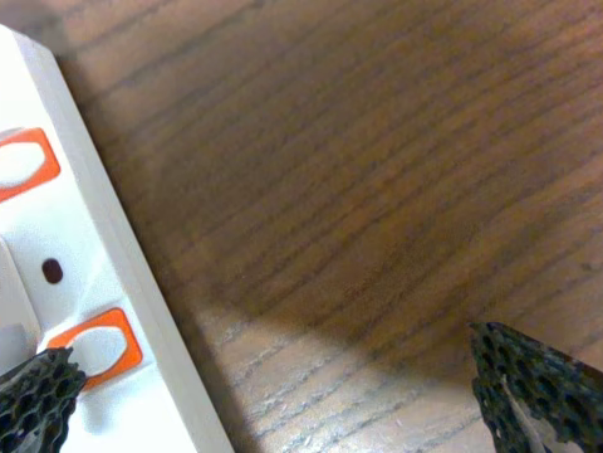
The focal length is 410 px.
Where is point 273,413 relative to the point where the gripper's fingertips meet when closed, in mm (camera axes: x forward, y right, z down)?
(21, 2, 18)

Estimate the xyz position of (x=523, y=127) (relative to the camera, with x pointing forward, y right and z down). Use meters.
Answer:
(0.105, 0.054, -0.024)

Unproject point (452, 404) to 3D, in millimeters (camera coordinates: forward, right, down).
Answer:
(108, 38, 45)

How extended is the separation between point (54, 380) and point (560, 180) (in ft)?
0.41

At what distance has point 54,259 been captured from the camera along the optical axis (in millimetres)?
99

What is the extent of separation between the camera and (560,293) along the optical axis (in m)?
0.10

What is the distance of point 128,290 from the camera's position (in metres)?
0.10

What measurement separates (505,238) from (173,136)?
0.308 ft

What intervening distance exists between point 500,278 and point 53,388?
0.11 meters

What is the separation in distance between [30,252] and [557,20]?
0.14 meters

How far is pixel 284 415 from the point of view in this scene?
11.5 centimetres

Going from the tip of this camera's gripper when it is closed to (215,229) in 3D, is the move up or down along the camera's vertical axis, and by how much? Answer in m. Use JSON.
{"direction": "up", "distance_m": 0.033}

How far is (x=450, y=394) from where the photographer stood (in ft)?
0.35

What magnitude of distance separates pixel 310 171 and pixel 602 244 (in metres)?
0.07

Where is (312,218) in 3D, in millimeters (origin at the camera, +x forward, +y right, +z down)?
(113, 3, -2)

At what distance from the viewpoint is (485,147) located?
106mm

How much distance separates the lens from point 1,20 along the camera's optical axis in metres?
0.13

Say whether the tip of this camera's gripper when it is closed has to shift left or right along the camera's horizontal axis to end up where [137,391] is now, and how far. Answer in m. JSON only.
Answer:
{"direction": "left", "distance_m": 0.031}

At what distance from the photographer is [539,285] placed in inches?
4.13

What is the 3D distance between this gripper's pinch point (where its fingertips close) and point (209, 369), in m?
0.03

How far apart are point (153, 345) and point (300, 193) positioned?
5.6 cm

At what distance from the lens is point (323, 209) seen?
11.2 centimetres
